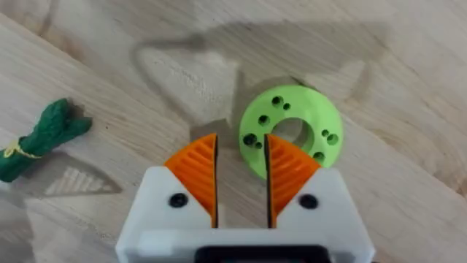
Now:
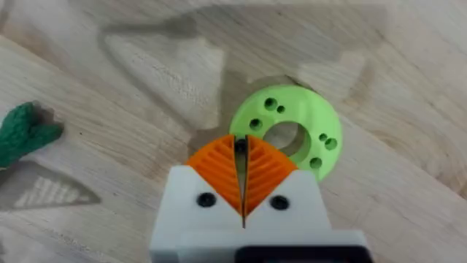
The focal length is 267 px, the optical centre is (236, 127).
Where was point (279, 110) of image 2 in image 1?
[285, 107]
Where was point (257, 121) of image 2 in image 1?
[265, 118]
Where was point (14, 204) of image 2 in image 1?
[45, 192]
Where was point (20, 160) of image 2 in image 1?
[53, 151]
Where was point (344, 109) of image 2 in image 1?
[346, 109]
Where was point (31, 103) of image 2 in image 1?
[65, 99]
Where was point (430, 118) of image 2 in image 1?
[427, 118]
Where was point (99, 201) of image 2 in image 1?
[120, 190]
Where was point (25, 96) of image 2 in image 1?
[60, 93]
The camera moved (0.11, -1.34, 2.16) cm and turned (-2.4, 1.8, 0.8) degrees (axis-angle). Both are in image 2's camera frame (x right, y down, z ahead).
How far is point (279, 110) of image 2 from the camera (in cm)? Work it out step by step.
In image 1: (285, 107)
Lens distortion: small
Corrected for the turn = (285, 107) rotated by (2.4, -1.8, -0.8) degrees = (276, 95)
Parallax in y = 95 - 110 = -15 px
Pixels from centre = 95 - 127 = -32 px
Depth = (focal length * move down - pixels from centre * move ahead) / parallax = (267 * (-1.34) - (-32) * 2.16) / (-15) = (-357.78 - (-69.12)) / (-15) = -288.66 / (-15) = 19.2 cm
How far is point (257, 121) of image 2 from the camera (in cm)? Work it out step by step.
In image 1: (265, 118)
Lens distortion: small
Corrected for the turn = (265, 118) rotated by (2.4, -1.8, -0.8) degrees = (256, 106)
Parallax in y = 106 - 121 = -15 px
Pixels from centre = 106 - 127 = -21 px
Depth = (focal length * move down - pixels from centre * move ahead) / parallax = (267 * (-1.34) - (-21) * 2.16) / (-15) = (-357.78 - (-45.36)) / (-15) = -312.42 / (-15) = 20.8 cm
